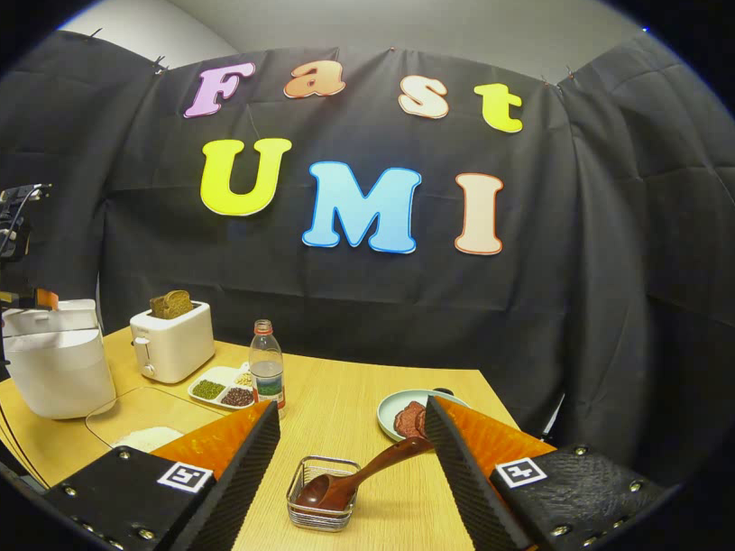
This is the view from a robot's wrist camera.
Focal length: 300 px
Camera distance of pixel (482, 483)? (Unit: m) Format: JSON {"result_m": 0.062}
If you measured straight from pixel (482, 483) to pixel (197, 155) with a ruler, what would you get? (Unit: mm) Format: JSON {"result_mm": 1179}
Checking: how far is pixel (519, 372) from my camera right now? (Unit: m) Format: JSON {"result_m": 0.850}
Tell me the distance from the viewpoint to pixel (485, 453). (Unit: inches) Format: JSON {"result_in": 3.2}
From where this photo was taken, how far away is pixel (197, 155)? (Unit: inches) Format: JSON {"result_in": 33.5}
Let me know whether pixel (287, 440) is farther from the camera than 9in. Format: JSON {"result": true}
